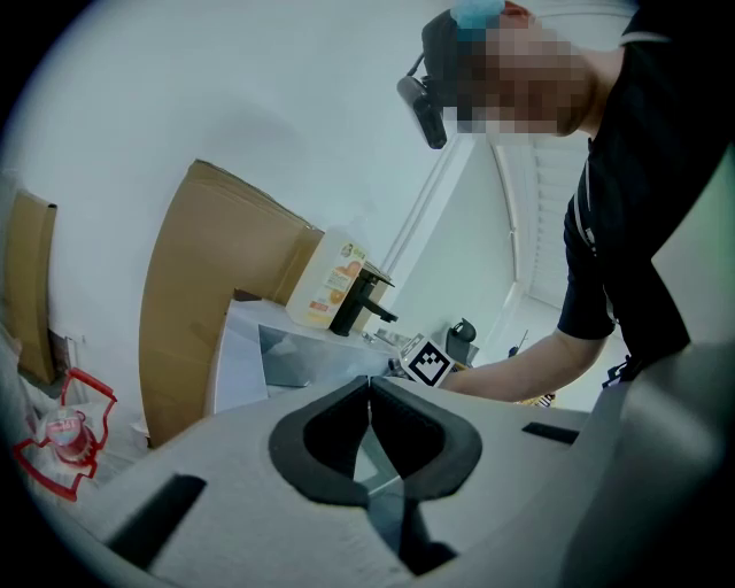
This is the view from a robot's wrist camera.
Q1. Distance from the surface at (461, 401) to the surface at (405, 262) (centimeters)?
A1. 58.6

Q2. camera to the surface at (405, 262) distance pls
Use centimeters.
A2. 61.9

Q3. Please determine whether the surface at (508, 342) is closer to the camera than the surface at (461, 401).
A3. no

